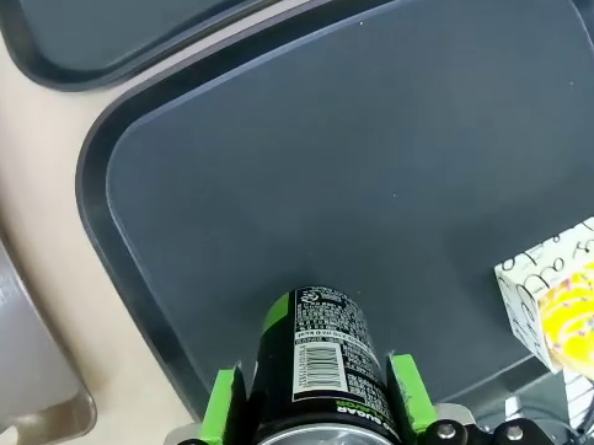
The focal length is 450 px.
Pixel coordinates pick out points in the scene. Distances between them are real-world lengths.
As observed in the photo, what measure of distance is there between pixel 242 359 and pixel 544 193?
209 millimetres

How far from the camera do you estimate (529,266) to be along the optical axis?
0.762 ft

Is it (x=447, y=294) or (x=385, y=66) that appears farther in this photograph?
(x=447, y=294)

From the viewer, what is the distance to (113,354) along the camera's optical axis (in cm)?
25.9

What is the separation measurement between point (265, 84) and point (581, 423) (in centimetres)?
54.9

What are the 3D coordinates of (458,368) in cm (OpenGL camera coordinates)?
(10.4, -9.2, -26.2)

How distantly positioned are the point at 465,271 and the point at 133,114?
0.688 feet

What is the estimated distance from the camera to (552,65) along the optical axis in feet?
0.75

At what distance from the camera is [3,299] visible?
0.819 feet

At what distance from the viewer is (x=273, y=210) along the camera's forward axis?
0.796 feet

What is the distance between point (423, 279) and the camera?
0.25 meters

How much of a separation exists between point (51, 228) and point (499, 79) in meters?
0.28

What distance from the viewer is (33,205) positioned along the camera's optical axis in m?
0.24

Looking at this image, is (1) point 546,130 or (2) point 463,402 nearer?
(1) point 546,130

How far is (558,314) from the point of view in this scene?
20.2 centimetres

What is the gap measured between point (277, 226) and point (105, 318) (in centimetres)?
12.3

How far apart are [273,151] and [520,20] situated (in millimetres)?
168

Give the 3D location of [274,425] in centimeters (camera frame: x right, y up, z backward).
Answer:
(-0.5, -5.1, -10.3)

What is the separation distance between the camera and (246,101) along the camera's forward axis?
0.761 ft

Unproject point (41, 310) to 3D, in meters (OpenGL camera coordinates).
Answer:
(-0.164, -0.055, -0.250)
